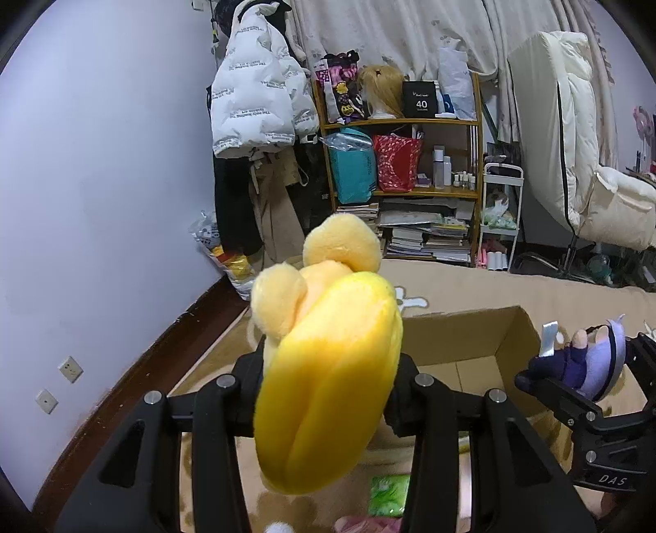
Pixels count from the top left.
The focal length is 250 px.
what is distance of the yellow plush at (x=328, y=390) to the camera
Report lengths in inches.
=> 2.3 in
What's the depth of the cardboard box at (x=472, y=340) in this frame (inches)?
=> 11.4 in
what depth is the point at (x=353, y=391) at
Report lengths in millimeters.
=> 60 mm
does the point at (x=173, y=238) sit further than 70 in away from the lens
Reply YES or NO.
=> NO
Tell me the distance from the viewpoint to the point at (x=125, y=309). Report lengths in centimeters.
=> 81.8 cm
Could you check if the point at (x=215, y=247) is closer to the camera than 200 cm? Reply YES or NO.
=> YES
